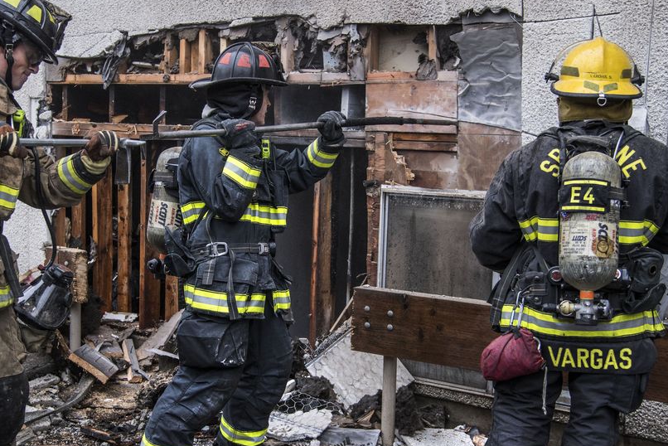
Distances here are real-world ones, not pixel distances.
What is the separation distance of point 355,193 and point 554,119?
150 centimetres

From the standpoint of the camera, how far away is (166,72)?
6152 millimetres

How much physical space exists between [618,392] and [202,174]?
2.13m

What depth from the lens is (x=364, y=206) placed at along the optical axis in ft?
18.7

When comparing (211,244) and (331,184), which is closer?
(211,244)

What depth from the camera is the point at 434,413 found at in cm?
508

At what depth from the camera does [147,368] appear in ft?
19.3

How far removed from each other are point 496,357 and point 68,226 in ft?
13.7

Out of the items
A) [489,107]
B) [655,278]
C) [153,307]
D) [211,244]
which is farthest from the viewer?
[153,307]

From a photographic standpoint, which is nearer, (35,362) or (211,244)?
(211,244)

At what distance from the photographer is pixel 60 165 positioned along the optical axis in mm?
3866

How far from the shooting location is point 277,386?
14.5 ft

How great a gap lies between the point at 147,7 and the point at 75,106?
1086mm

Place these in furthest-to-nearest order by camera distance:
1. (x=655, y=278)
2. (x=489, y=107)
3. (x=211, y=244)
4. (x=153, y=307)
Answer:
(x=153, y=307) → (x=489, y=107) → (x=211, y=244) → (x=655, y=278)

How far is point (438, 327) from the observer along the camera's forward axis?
4570 mm

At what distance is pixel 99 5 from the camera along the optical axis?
6.45 metres

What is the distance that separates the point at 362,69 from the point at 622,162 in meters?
2.34

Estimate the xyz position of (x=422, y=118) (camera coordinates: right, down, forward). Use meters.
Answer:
(0.53, -0.63, 5.17)

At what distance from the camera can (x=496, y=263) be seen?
12.5 ft

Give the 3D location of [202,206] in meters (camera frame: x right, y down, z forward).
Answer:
(-0.67, -0.08, 4.27)

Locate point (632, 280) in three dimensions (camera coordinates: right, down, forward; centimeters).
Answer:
(117, 23, 340)

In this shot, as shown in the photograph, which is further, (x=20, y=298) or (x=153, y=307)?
(x=153, y=307)

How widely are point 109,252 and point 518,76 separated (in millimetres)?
3412
